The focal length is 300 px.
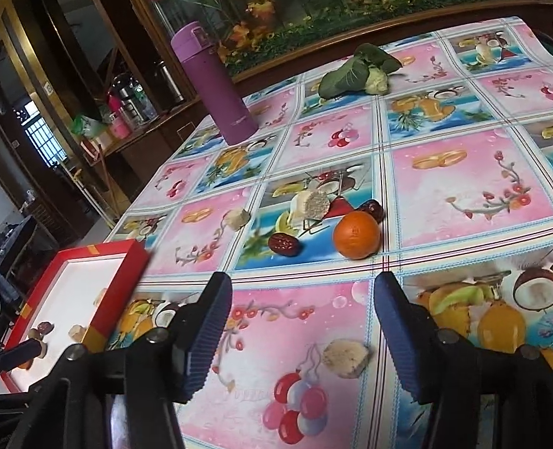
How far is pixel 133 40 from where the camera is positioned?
1.326 m

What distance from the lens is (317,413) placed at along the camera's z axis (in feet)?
0.452

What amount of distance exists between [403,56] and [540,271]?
0.442 metres

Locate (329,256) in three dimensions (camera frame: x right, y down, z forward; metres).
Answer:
(0.040, 0.024, 0.220)

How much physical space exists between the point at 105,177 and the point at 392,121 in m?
2.142

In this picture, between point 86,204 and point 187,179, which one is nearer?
point 187,179

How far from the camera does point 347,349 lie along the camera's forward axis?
5.80 inches

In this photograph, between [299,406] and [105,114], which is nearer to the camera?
[299,406]

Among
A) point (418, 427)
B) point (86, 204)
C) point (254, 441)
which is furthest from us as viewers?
point (86, 204)

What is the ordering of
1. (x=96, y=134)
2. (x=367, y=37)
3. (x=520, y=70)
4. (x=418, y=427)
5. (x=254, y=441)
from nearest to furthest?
(x=418, y=427), (x=254, y=441), (x=520, y=70), (x=367, y=37), (x=96, y=134)

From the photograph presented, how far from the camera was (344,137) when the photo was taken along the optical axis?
342 millimetres

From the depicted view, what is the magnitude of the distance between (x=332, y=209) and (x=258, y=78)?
3.997ft

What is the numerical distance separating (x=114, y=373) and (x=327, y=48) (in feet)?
4.292

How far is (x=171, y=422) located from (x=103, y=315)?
27.6 centimetres

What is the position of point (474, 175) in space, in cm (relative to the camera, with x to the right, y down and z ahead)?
(16.1, -3.8, 20.1)

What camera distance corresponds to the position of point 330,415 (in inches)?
5.28

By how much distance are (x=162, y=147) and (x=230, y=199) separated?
1.364m

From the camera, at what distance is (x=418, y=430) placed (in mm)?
105

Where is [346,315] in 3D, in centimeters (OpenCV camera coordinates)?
(4.3, 5.8, 17.8)

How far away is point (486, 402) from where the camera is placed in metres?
0.094

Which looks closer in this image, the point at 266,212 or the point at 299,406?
the point at 299,406

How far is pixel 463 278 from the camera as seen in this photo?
0.498 feet

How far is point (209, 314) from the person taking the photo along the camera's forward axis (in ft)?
0.311
